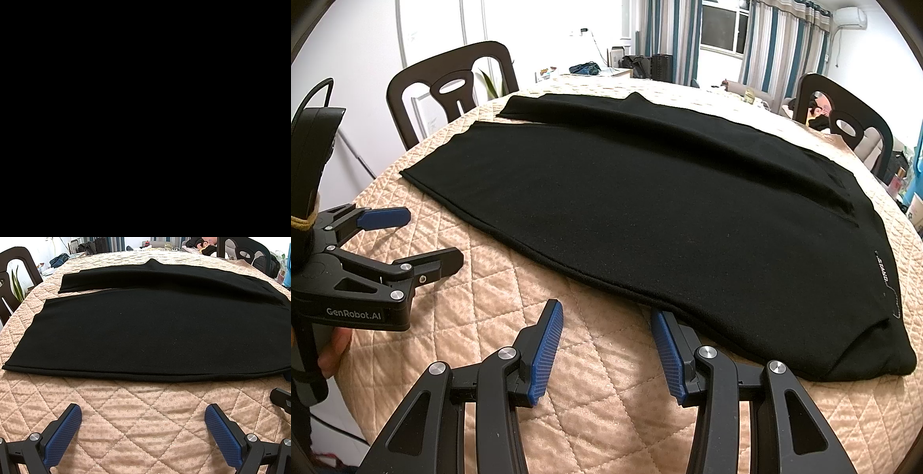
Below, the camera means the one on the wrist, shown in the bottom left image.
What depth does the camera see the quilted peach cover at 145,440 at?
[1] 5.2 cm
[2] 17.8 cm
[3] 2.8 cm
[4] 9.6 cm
[4]
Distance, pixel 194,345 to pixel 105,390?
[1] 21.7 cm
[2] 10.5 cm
[2]
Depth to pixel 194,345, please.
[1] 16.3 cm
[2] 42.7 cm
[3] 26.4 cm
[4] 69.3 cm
[1]
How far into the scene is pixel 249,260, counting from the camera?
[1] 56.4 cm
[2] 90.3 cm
[1]
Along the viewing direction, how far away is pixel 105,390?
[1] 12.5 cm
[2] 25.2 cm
[1]
